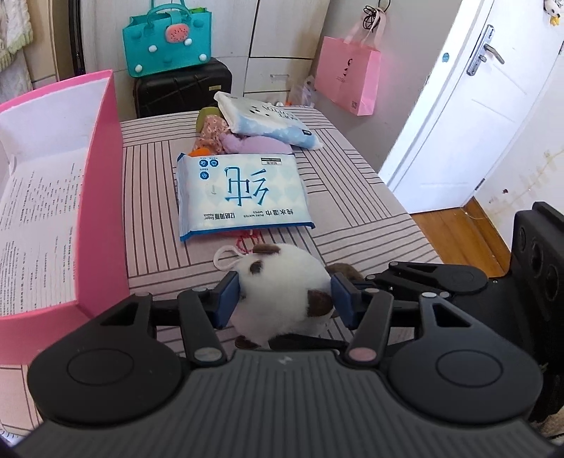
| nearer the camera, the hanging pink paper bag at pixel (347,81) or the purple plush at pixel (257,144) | The purple plush. |
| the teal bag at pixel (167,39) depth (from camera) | 623 millimeters. |
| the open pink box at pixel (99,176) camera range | 162 millimeters. |
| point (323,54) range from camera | 931 millimeters. |
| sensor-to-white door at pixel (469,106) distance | 760 millimeters. |
